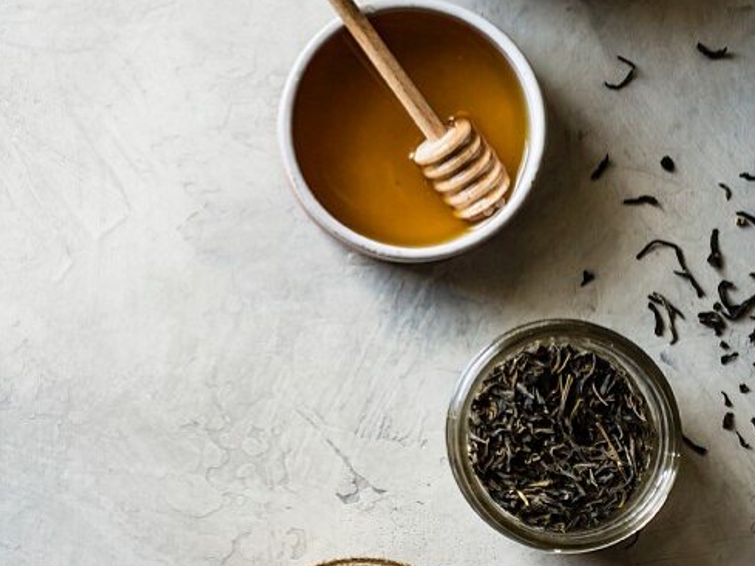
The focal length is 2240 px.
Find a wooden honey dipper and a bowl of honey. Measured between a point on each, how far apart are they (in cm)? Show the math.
Wooden honey dipper: pixel (442, 138), depth: about 75.6 cm
Bowl of honey: pixel (382, 136), depth: about 77.9 cm
Difference across the image: about 1.9 cm
Depth difference = 77.9 - 75.6 = 2.3 cm
Straight-line distance = sqrt(difference across the image^2 + depth difference^2) = sqrt(1.9^2 + 2.3^2) = 3.0 cm
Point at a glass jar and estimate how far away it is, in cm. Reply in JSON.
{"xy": [638, 381], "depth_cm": 75.1}
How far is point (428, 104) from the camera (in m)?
0.774
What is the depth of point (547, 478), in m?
0.747
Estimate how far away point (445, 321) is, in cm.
78.3
